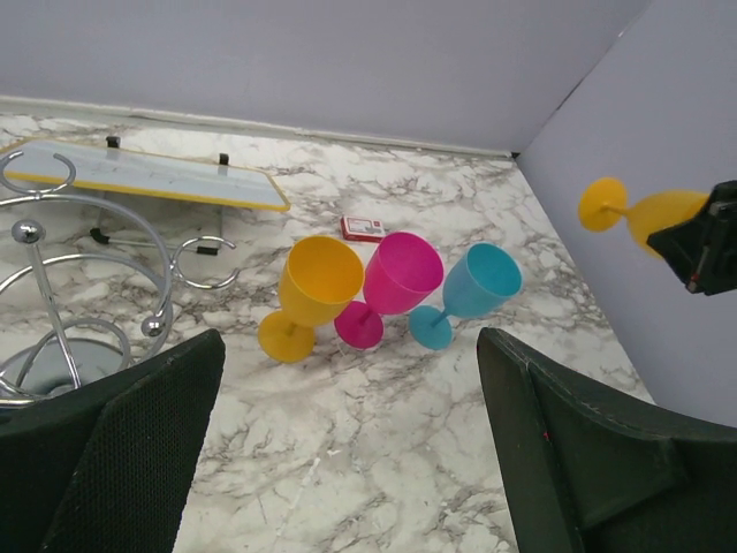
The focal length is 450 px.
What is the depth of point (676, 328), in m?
0.813
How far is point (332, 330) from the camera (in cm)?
62.0
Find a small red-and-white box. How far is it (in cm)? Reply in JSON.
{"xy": [359, 229], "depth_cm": 72.3}
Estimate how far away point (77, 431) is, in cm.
7.4
